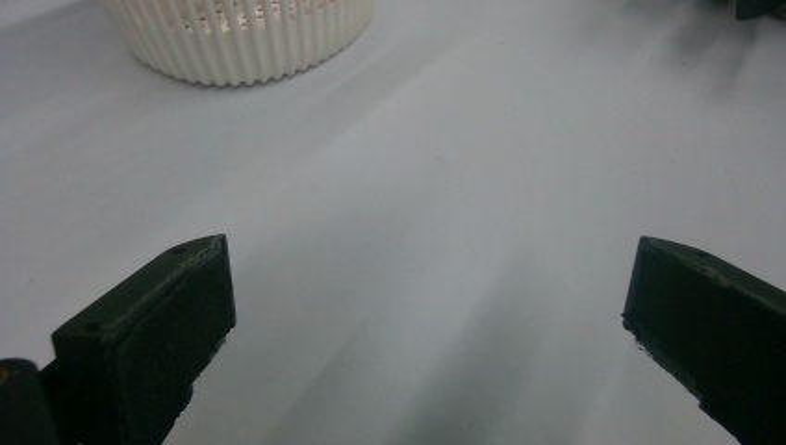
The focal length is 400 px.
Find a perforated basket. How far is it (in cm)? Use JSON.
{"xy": [214, 41], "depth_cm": 18.2}
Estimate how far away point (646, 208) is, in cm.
18.0
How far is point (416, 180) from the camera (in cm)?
18.0
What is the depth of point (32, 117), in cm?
18.8
